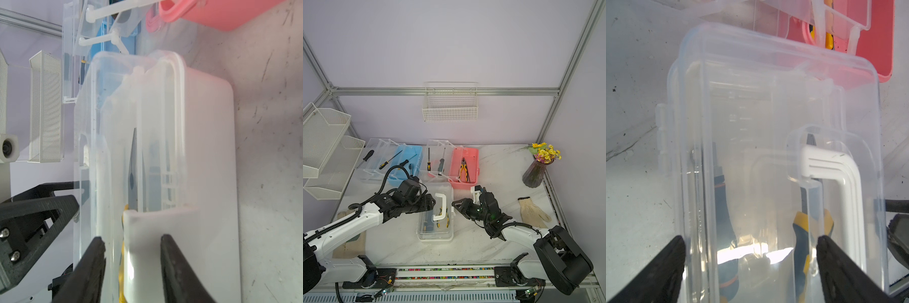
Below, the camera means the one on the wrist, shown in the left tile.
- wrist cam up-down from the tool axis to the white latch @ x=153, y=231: 0.4 in up
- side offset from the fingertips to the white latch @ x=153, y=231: 0.5 in right
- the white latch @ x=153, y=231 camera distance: 3.6 in
